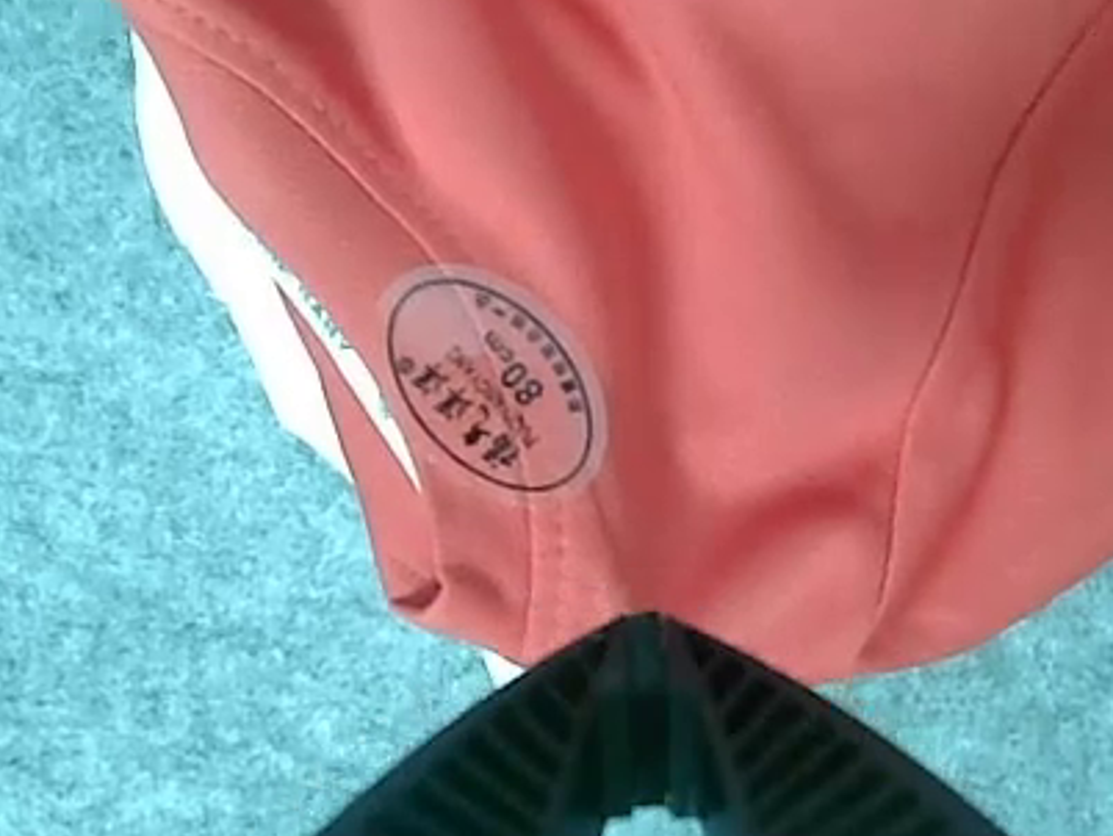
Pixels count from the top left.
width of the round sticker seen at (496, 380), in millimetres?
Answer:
Maybe 22 millimetres.
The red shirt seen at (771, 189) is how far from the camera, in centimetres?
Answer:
18.1 centimetres, roughly.
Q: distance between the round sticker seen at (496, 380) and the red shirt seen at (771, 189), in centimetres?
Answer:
I get 4.8 centimetres.
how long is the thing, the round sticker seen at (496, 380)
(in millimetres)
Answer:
I'd say 36 millimetres.
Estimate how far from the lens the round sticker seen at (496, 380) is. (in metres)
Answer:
Estimated at 0.171 metres.
